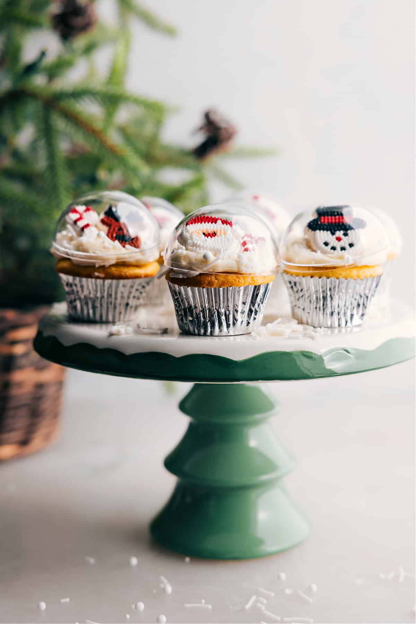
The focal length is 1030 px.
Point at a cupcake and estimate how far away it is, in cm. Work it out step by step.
Position in the image: (106, 256)
Opposite edges: (101, 322), (111, 191)
Span in pixels = sqrt((111 - 101)^2 + (322 - 191)^2) = 131 px
True span ≈ 8.7 cm
Depth = focal length * true span / span in pixels = 1030 * 8.7 / 131 = 68.4 cm
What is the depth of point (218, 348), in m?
0.616
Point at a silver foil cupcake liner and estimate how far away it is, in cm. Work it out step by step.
Position in the image: (219, 308)
Opposite edges: (175, 309), (263, 307)
Span in pixels = sqrt((263 - 175)^2 + (309 - 307)^2) = 88 px
True span ≈ 5.6 cm
Depth = focal length * true span / span in pixels = 1030 * 5.6 / 88 = 65.5 cm
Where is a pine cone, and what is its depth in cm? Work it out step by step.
Position in the image: (214, 135)
Opposite edges: (202, 159), (223, 116)
Span in pixels = sqrt((223 - 202)^2 + (159 - 116)^2) = 48 px
True span ≈ 4.0 cm
Depth = focal length * true span / span in pixels = 1030 * 4.0 / 48 = 85.8 cm
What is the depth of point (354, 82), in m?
1.052
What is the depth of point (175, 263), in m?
0.643
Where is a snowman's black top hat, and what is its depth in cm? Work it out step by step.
Position in the image: (335, 219)
Opposite edges: (309, 221), (363, 219)
Span in pixels = sqrt((363 - 309)^2 + (221 - 219)^2) = 54 px
True span ≈ 3.5 cm
Depth = focal length * true span / span in pixels = 1030 * 3.5 / 54 = 66.8 cm
